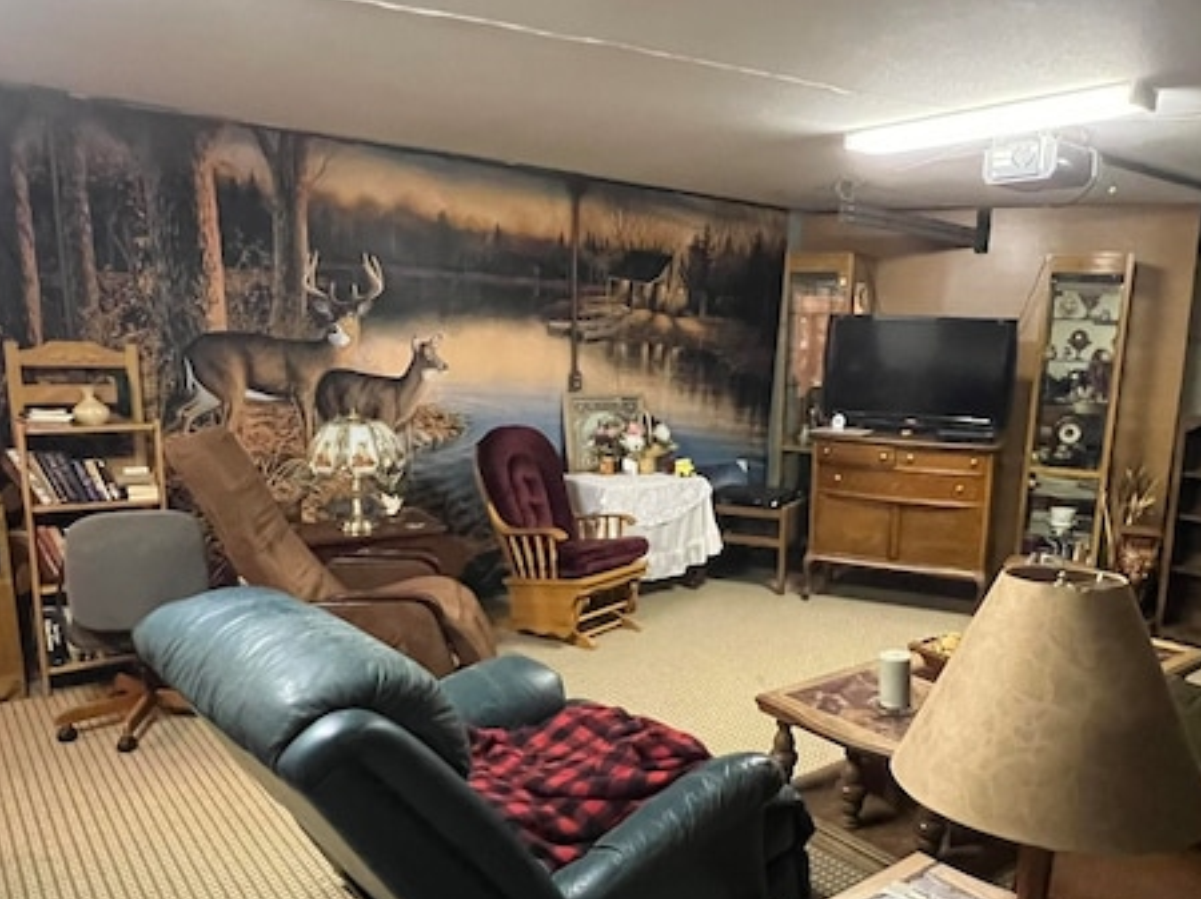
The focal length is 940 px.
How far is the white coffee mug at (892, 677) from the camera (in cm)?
278.3
